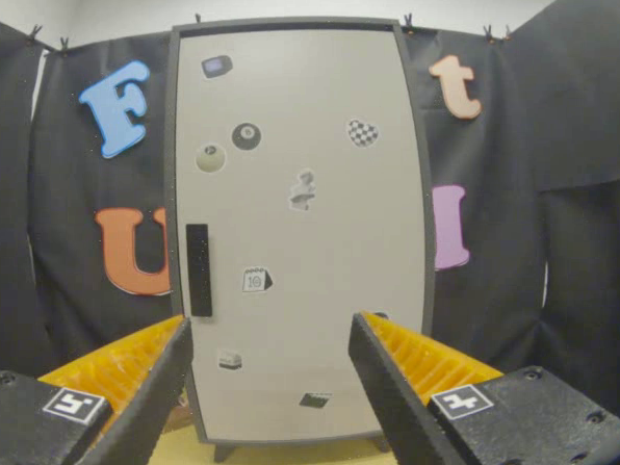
For my depth test, please say which of the shoe cabinet located at (x=303, y=224) and the point at (x=482, y=307) is the farther object. -> the point at (x=482, y=307)
For my depth test, please say which of the point at (x=157, y=26) and the point at (x=69, y=119) is the farther object. -> the point at (x=157, y=26)
For my depth test, please say which of the point at (x=346, y=333) and the point at (x=124, y=72) is the farther object. -> the point at (x=124, y=72)
For my depth test, please say which of the point at (x=22, y=166) and the point at (x=355, y=236) is the farther object. -> the point at (x=22, y=166)
What's the 3D distance the point at (x=124, y=72) to the point at (x=22, y=166)? (Unit: mm) -> 581 mm
